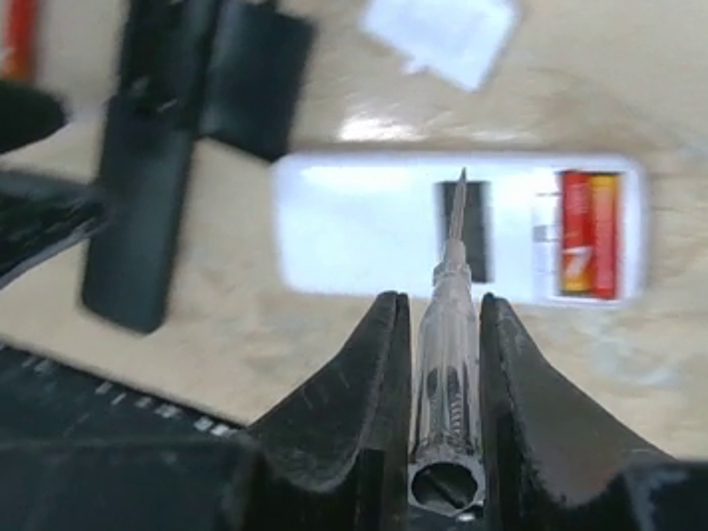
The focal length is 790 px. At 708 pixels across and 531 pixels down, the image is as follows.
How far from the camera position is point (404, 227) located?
278 mm

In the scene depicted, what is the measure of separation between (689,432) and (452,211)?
4.80 inches

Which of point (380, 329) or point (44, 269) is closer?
point (380, 329)

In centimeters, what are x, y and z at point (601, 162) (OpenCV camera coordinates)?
(8.3, -3.4, 25.3)

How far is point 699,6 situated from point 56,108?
0.21 metres

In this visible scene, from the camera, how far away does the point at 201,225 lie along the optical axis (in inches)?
13.04

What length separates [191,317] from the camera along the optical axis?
1.142 ft

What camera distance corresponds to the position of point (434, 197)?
27.0 cm

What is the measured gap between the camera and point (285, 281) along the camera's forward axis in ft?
1.06

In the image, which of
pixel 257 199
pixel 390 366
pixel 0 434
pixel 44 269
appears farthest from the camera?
pixel 0 434

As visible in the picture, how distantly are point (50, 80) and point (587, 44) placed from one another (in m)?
0.22

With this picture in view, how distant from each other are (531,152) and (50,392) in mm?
254

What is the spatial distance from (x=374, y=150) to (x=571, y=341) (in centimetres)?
10.2

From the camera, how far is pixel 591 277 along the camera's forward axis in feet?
0.85

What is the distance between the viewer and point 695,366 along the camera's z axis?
272mm

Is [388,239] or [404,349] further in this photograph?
[388,239]

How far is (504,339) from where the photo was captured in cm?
11.6

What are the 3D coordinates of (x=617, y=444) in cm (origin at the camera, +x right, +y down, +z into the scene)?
(2.7, 1.8, 7.8)

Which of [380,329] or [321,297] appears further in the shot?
[321,297]

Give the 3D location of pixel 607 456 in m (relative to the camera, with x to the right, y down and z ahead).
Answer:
(0.025, 0.019, 0.075)

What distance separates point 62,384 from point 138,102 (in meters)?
0.15

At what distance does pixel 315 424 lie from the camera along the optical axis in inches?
3.46

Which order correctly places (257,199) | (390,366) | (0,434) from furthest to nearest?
(0,434)
(257,199)
(390,366)
